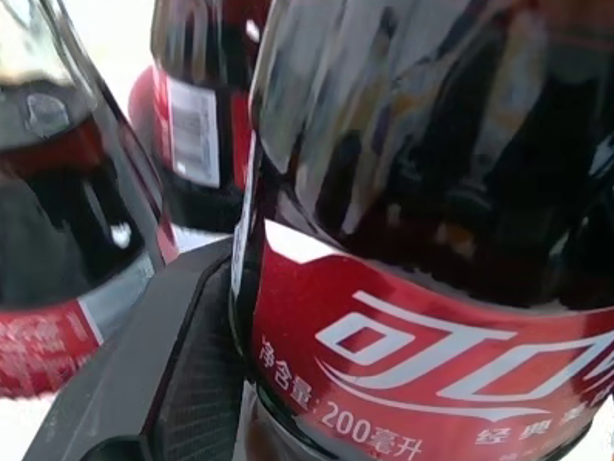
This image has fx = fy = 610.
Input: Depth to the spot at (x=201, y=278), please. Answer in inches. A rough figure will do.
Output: 3 inches
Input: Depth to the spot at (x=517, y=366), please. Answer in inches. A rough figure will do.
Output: 2 inches
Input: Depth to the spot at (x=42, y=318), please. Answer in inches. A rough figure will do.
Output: 5 inches
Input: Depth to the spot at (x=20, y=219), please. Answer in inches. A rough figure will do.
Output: 4 inches
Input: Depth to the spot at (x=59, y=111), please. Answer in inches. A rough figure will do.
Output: 4 inches
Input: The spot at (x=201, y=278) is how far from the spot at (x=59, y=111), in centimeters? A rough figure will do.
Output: 5 centimeters
